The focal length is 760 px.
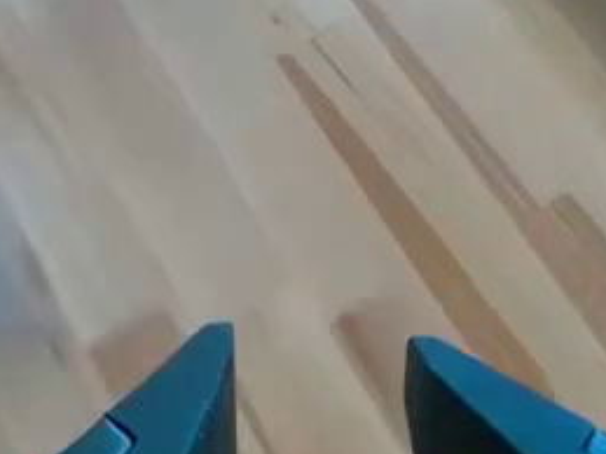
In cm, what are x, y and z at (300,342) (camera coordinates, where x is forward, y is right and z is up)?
(31.1, -0.1, -4.7)

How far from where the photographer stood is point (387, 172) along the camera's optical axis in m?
0.326

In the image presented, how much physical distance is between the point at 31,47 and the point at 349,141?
0.514 feet

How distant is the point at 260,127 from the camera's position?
33.4 centimetres

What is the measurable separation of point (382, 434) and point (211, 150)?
13.9 centimetres

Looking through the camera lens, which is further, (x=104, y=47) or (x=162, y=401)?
(x=104, y=47)

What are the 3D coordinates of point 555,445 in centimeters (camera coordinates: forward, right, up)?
(7.3, 2.4, -2.1)

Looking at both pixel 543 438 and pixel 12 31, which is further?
pixel 12 31

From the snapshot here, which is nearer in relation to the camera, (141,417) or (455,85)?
(141,417)

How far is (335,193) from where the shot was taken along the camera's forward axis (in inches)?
12.80

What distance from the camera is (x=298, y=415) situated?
0.304 m

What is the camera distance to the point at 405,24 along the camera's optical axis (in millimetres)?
342

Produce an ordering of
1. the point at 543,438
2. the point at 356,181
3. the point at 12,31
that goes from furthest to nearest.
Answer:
the point at 12,31, the point at 356,181, the point at 543,438

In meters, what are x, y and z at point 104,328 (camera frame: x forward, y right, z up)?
(0.317, -0.084, -0.043)

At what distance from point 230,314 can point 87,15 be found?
0.520 feet

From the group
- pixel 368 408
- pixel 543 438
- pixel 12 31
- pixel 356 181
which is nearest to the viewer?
pixel 543 438

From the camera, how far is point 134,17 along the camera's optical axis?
35.2 centimetres

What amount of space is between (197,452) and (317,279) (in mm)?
248

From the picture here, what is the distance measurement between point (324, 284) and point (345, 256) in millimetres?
15

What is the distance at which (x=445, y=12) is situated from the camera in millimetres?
342

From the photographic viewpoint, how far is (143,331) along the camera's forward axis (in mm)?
316

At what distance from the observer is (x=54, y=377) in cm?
31.3

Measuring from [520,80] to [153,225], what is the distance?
170mm
